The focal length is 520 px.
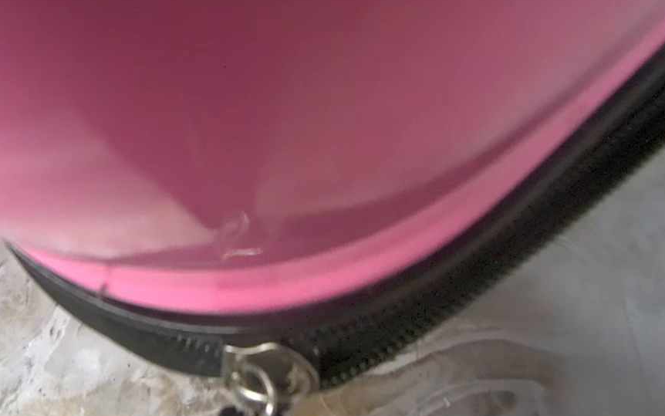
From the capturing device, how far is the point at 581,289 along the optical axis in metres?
0.21

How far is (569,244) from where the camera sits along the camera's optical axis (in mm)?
212

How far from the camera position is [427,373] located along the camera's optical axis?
7.91 inches

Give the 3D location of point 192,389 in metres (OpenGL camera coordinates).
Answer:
(-0.052, -0.061, -0.195)

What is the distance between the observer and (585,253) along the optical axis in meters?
0.21

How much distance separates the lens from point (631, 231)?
0.702 feet

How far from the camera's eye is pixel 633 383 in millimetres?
205

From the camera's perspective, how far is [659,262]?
213 mm

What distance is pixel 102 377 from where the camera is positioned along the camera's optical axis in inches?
7.65

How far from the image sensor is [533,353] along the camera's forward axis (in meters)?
0.20
